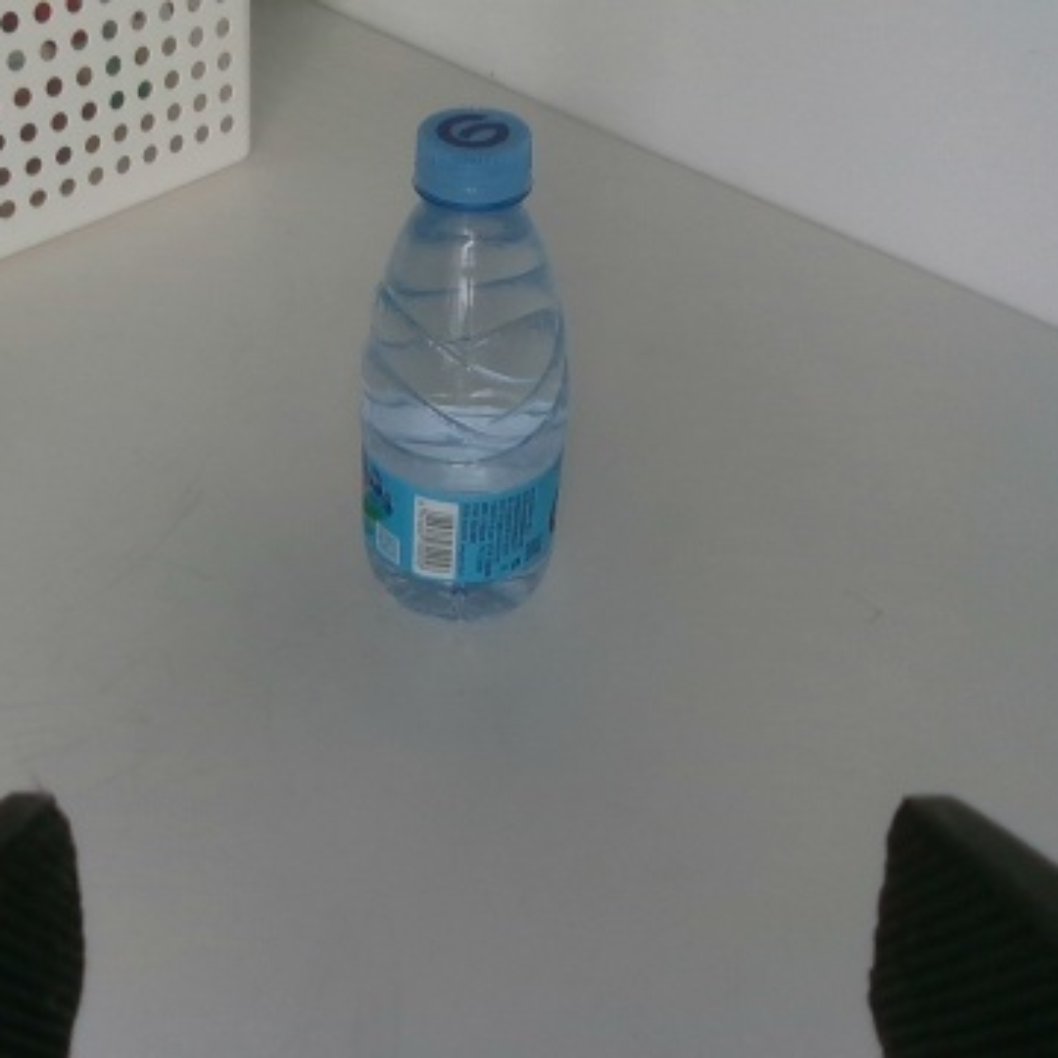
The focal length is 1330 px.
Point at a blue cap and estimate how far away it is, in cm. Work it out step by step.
Location: (471, 142)
Endpoints: (415, 158), (530, 158)
Size in the image = 530 - 415 = 115 px
Real size ≈ 3.1 cm
Distance from the camera = focal length × real size / size in the image = 1330 × 3.1 / 115 = 35.9 cm
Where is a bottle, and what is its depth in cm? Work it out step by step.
Location: (465, 351)
Endpoints: (365, 364), (565, 364)
Size in the image = 565 - 365 = 200 px
Real size ≈ 6.1 cm
Distance from the camera = focal length × real size / size in the image = 1330 × 6.1 / 200 = 40.6 cm
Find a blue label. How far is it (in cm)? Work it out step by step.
Location: (459, 539)
Endpoints: (364, 520), (553, 523)
Size in the image = √((553 - 364)² + (523 - 520)²) = 189 px
Real size ≈ 6.2 cm
Distance from the camera = focal length × real size / size in the image = 1330 × 6.2 / 189 = 43.6 cm
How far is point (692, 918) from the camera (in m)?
0.374
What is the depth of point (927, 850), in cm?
10.7
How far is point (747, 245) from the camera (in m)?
0.634
